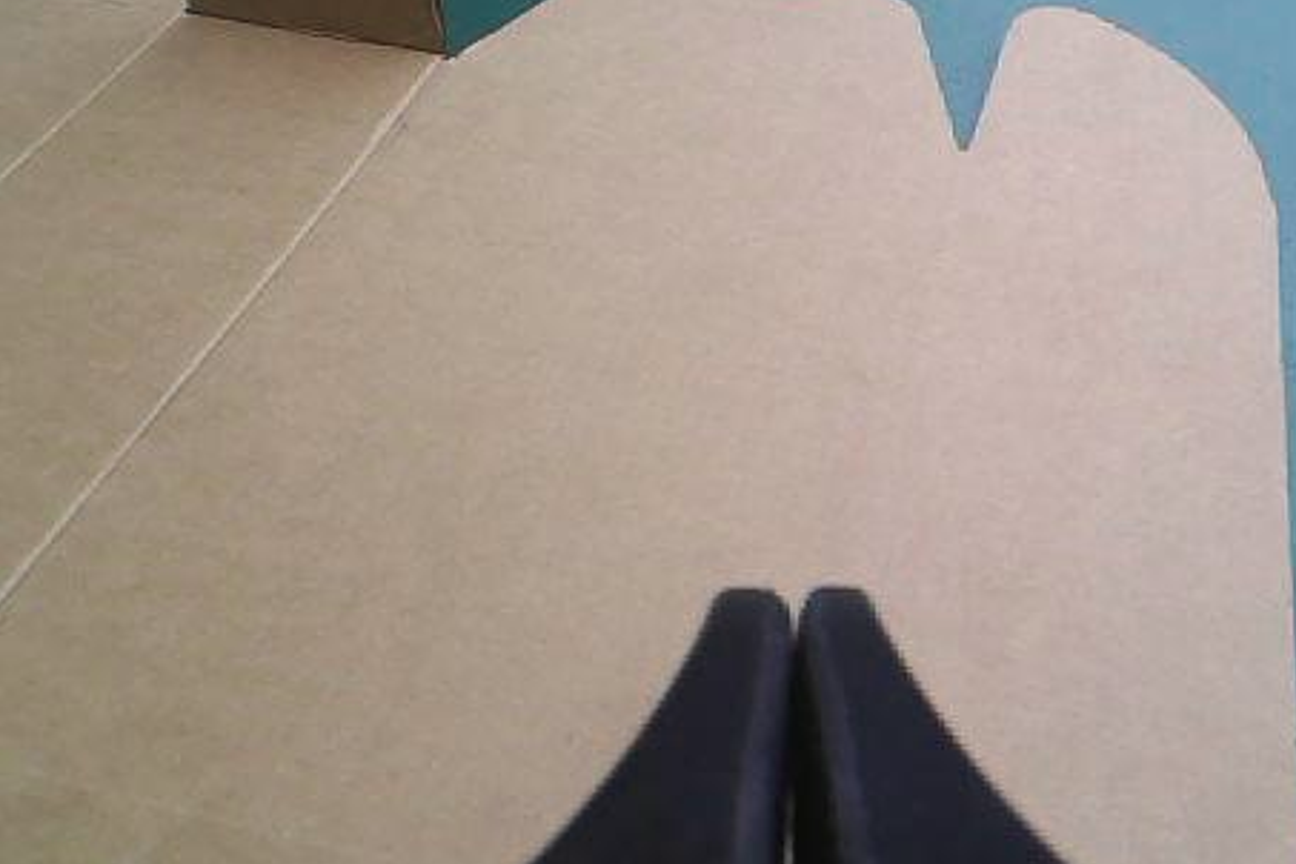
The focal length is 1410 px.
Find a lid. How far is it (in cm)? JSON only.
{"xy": [719, 330], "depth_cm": 39.5}
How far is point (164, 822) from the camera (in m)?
0.277
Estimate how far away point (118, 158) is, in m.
0.439
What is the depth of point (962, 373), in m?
0.388
